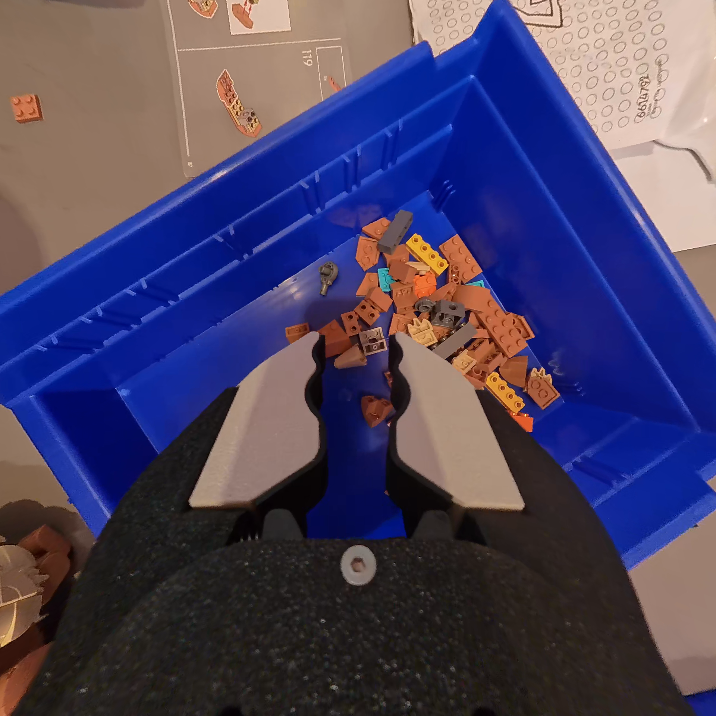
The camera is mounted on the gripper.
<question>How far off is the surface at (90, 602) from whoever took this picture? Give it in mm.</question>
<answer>Roughly 48 mm from the viewpoint.</answer>
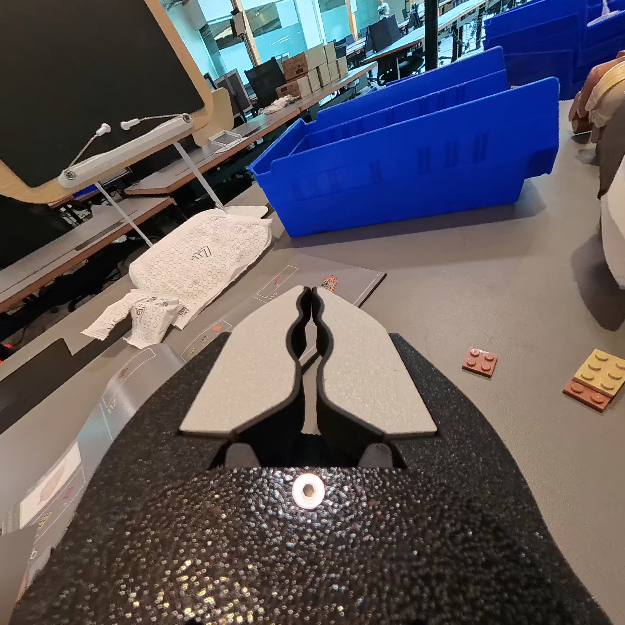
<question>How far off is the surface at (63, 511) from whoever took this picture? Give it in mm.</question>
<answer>Roughly 185 mm from the viewpoint.</answer>
